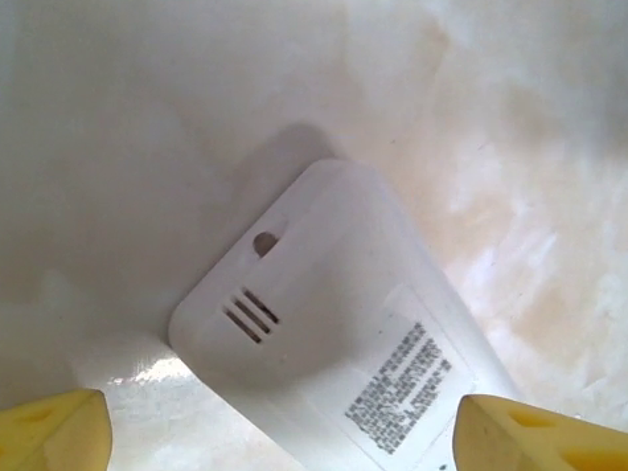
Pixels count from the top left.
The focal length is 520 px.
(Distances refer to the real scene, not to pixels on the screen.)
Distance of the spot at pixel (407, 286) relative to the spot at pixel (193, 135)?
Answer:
Just about 0.055m.
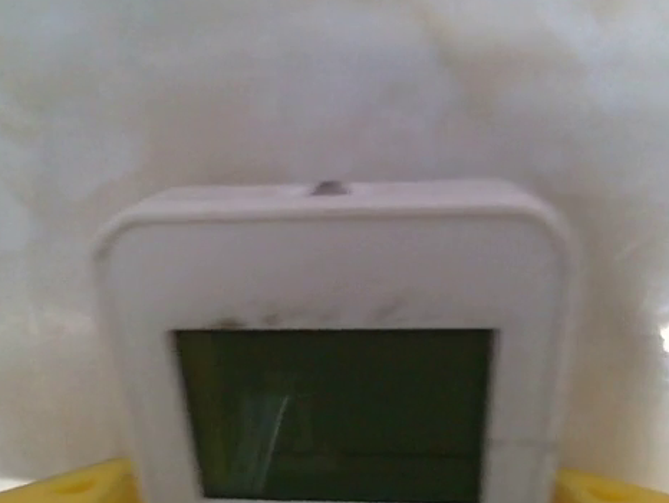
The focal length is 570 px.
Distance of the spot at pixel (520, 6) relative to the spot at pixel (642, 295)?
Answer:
Just about 0.041m.
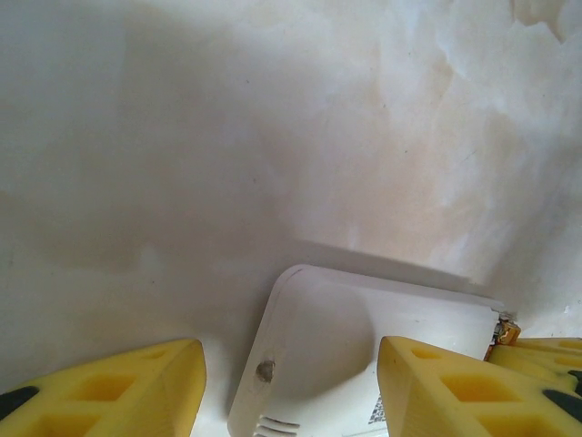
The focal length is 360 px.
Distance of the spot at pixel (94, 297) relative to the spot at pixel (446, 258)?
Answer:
Just about 0.118m.
